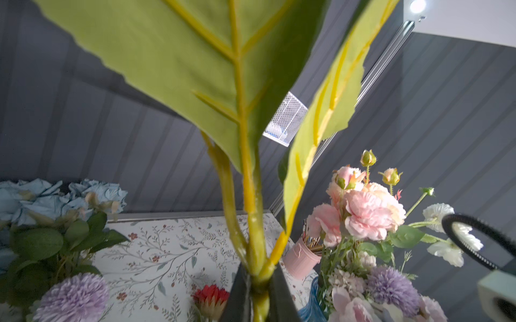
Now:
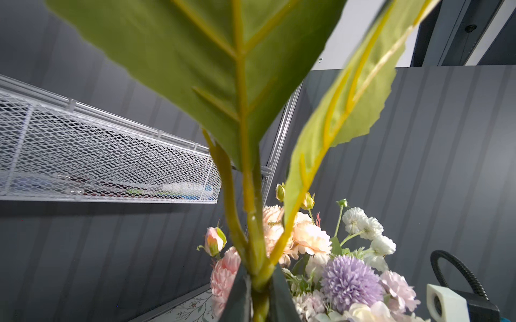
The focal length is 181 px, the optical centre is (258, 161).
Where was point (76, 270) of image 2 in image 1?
[178, 162]
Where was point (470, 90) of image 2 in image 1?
out of view
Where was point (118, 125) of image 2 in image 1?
hidden
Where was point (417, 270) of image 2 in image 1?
[454, 270]
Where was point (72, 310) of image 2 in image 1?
[170, 188]
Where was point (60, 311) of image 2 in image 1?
[164, 185]
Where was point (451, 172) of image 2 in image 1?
out of view
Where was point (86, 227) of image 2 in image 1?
[191, 133]
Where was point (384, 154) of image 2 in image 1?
[472, 154]
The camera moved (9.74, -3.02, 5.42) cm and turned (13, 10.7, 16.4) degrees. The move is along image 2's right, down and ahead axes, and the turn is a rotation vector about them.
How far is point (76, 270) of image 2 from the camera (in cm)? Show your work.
Same point in image 1: (178, 162)
Lens distortion: small, but non-square pixels can throw off triangulation
Depth ≈ 37.0 cm
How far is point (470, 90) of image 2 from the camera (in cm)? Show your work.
Same point in image 1: out of view, so can't triangulate
Depth ≈ 52.7 cm
